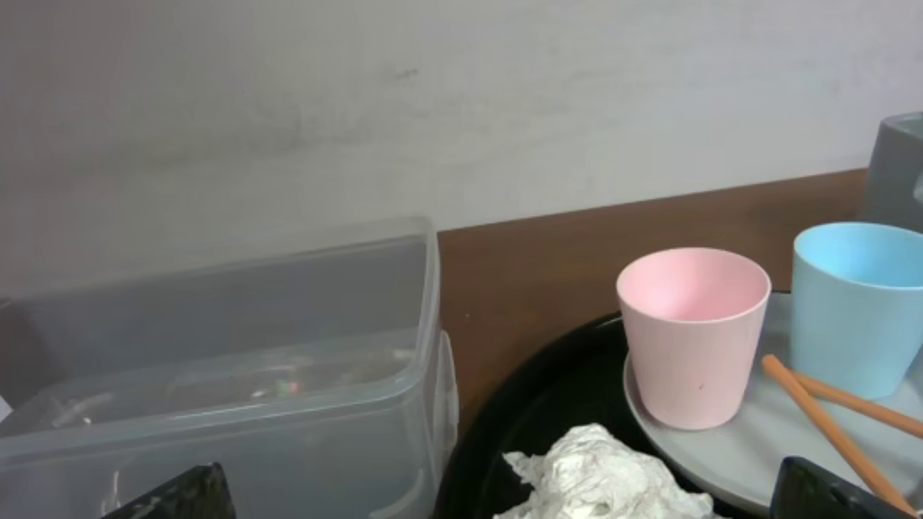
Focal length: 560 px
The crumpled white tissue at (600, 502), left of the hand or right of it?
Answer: right
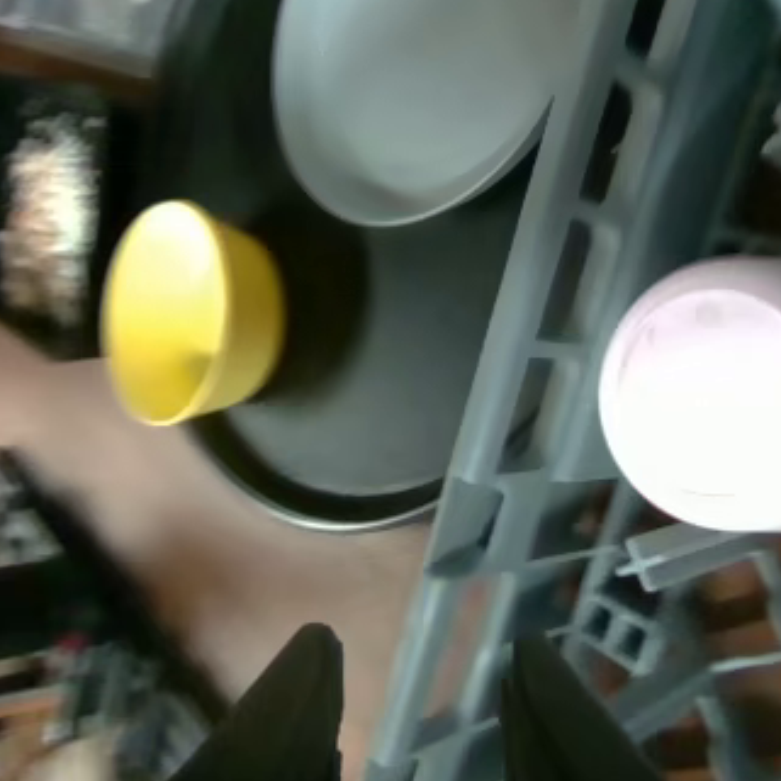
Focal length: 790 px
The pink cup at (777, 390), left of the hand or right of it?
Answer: right
